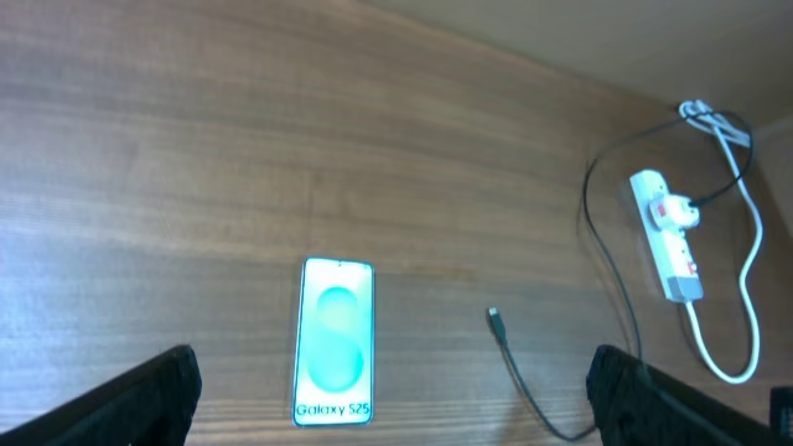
Q: What is the length of the phone at its widest or tallest, whichever is longer, in millimeters?
A: About 144 millimetres.
Q: How wide should I open the fingers to get around the phone, in millimeters?
A: About 70 millimetres.
Q: What depth does the camera see the phone at, in millimeters?
A: About 357 millimetres.
